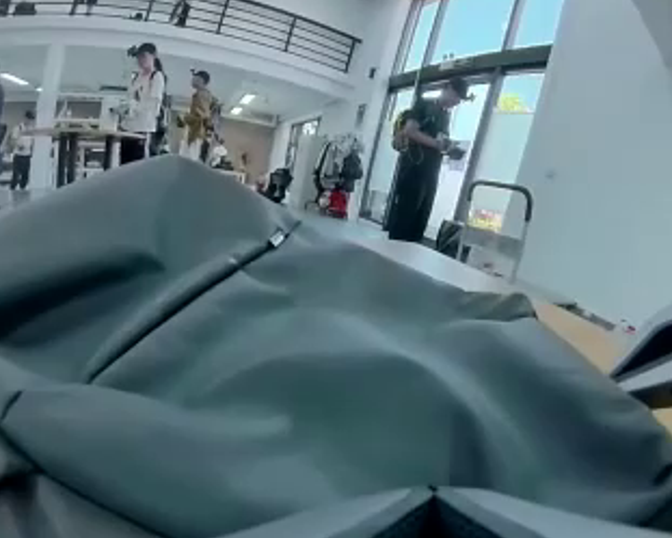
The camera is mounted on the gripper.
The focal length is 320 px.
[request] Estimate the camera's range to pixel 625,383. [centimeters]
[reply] 17.0 cm
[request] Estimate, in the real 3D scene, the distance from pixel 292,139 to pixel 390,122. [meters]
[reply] 2.275 m
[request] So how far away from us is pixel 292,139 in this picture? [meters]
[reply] 7.005 m
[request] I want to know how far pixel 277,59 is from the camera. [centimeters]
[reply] 572.8 cm
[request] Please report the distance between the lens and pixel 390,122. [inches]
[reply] 222.3 in
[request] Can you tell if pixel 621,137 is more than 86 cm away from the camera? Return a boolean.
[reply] true
